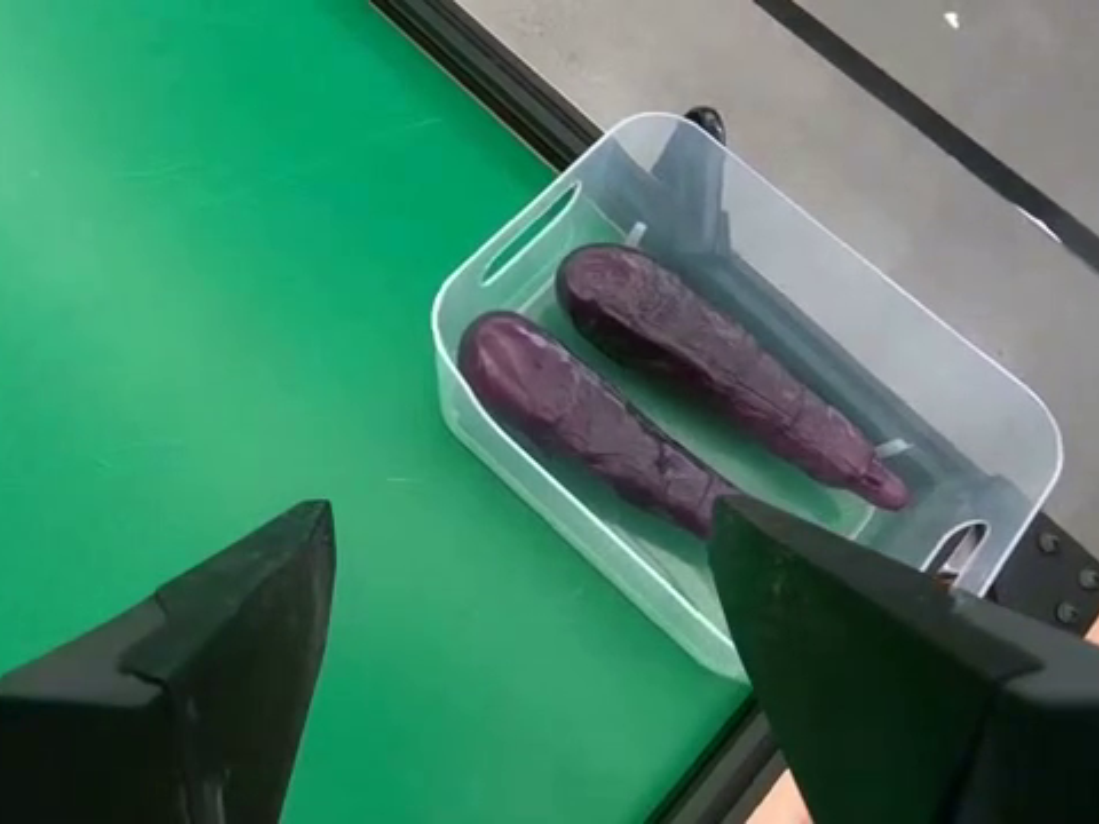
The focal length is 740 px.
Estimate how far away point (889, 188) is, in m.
1.384
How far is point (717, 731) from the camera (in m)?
0.291
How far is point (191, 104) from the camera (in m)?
0.359
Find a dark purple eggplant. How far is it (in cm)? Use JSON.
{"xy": [628, 298], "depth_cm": 30.0}
